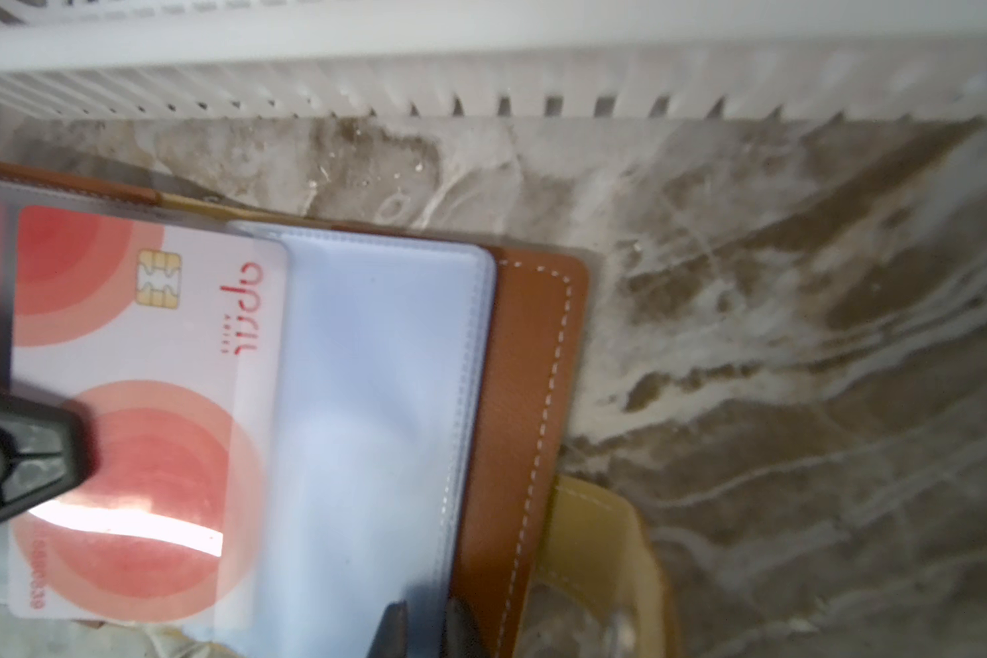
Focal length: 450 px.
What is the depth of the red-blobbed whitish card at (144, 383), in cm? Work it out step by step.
True span ~ 8.3 cm
Edge pixels: (132, 621), (153, 223)
Span in pixels = sqrt((153 - 132)**2 + (621 - 223)**2) = 399 px
Distance from the camera = focal length * true span / span in pixels = 450 * 8.3 / 399 = 9.4 cm
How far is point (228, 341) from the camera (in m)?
0.10
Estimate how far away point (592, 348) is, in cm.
9.2
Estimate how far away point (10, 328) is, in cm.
10.5
